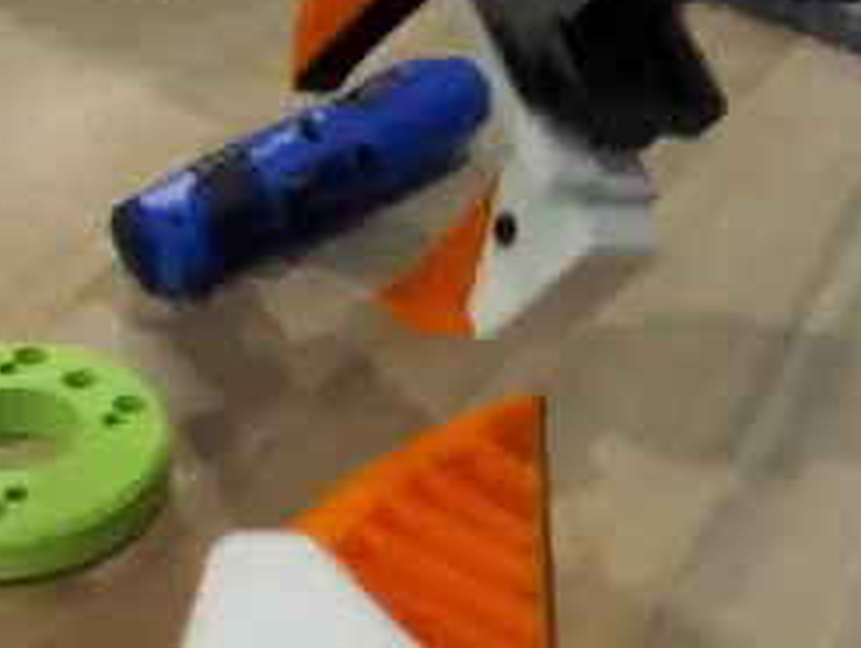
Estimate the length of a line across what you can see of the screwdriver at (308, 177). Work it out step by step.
Actual span ≈ 4.5 cm
Edges: (281, 121), (333, 229)
Span in the image = √((333 - 281)² + (229 - 121)²) = 120 px
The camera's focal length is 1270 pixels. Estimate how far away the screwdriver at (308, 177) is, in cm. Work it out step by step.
Distance = focal length × actual span / span in the image = 1270 × 4.5 / 120 = 47.6 cm
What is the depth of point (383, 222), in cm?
53.4
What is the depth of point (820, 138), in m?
0.68
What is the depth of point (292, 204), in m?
0.48
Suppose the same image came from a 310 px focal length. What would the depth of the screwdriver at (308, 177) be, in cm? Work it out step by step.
Distance = focal length × actual span / span in the image = 310 × 4.5 / 120 = 11.6 cm
